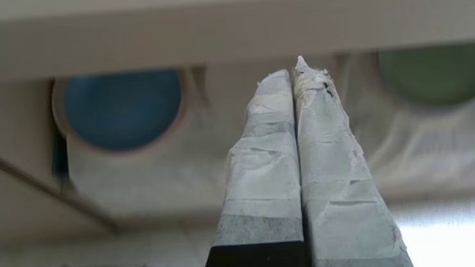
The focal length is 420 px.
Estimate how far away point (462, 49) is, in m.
0.71
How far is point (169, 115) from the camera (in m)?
0.68
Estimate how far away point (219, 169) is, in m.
0.69
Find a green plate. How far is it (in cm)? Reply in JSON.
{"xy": [436, 72], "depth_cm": 69.9}
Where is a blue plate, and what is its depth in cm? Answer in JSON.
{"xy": [121, 107], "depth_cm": 69.3}
